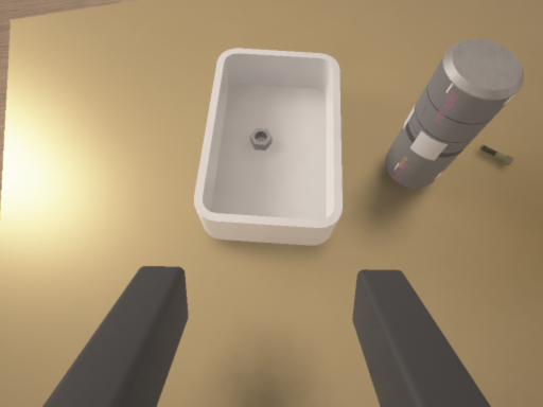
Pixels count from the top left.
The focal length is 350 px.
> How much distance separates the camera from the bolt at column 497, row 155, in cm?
The distance between the lens and the bolt at column 497, row 155 is 35.4cm.
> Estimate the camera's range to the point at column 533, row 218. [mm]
From the lens, the point at column 533, row 218 is about 334mm away.
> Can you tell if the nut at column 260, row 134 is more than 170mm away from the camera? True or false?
true
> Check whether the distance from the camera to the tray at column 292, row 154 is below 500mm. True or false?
true
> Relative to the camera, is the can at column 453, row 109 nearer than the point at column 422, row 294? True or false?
true
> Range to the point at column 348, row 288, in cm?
The z-distance from the camera to the point at column 348, row 288 is 30.3cm.
